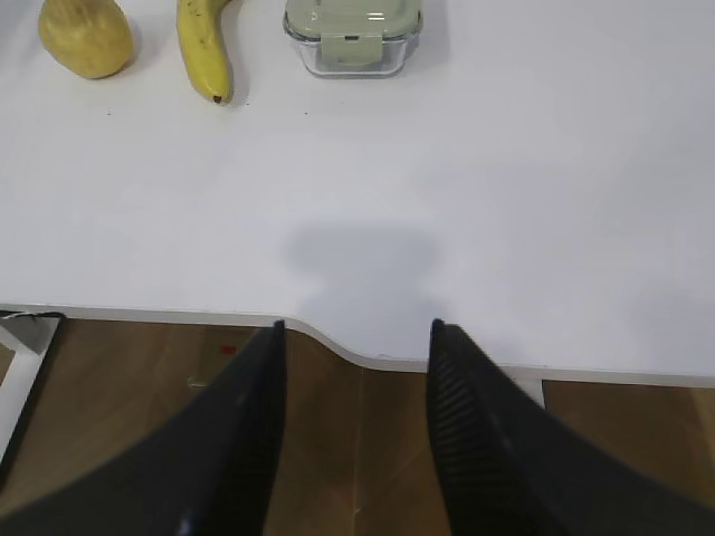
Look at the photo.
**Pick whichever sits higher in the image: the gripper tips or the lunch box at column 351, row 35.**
In the image, the lunch box at column 351, row 35 appears higher than the gripper tips.

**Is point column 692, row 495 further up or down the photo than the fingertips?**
In the photo, point column 692, row 495 appears further down.

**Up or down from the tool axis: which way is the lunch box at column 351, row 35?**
It's up in the gripper's frame.

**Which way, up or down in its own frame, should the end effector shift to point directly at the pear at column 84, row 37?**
Move up.

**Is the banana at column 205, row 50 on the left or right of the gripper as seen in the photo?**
Left, I think.

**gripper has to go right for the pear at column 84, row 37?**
nope

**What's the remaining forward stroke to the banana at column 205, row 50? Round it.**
0.36 m more.

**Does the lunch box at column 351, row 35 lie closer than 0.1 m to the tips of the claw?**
nope

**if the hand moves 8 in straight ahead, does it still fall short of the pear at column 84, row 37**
yep

